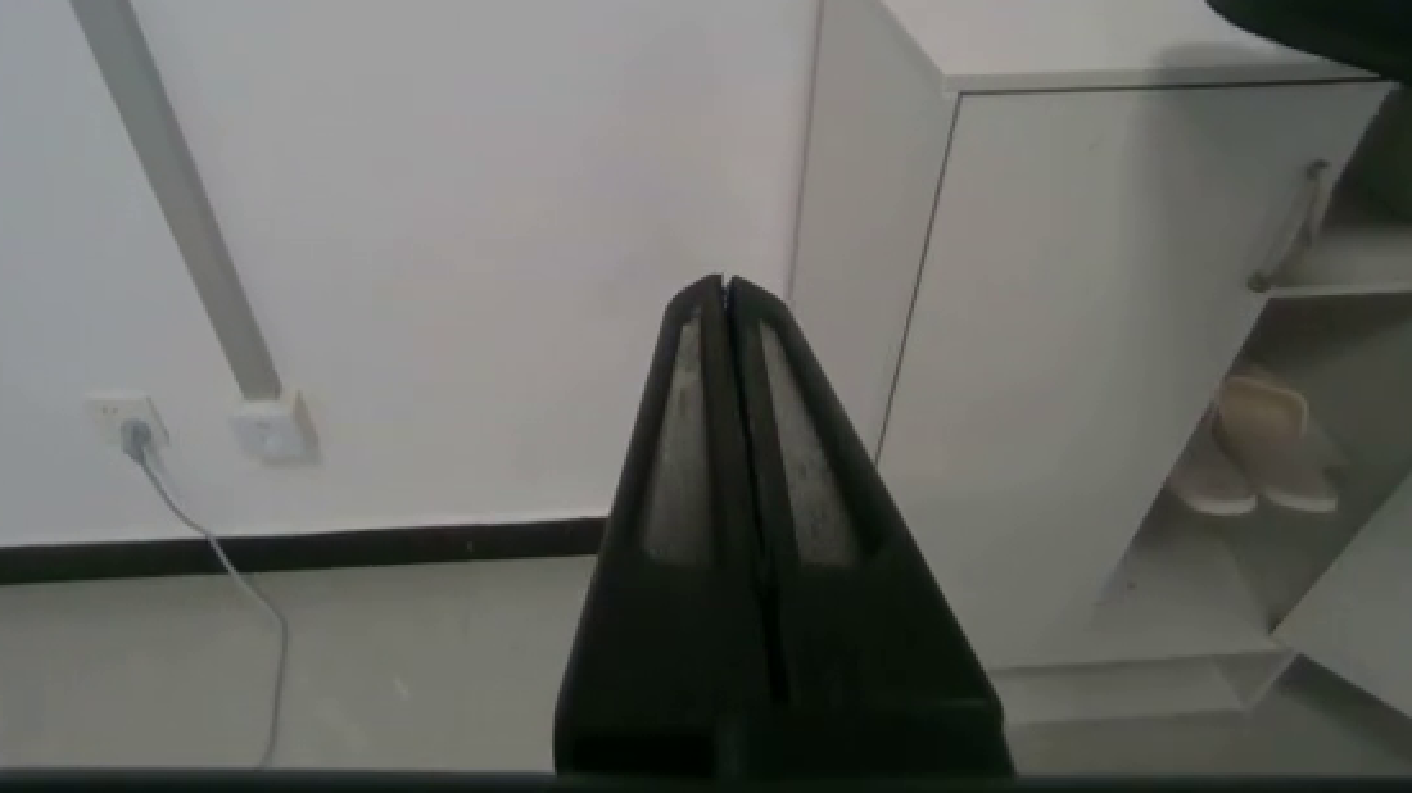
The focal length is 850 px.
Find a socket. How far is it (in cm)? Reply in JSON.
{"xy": [114, 406], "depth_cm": 81.4}
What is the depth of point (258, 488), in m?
0.898
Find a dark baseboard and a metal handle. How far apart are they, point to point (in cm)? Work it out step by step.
Dark baseboard: pixel (548, 537), depth ≈ 97.1 cm
Metal handle: pixel (1302, 229), depth ≈ 45.0 cm
Gap in the image plane ≈ 54.8 cm
Depth gap = 97.1 - 45.0 = 52.1 cm
Distance = √(gap in the image plane² + depth gap²) = √(54.8² + 52.1²) = 75.6 cm
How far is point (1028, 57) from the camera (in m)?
0.392
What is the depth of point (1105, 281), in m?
0.465
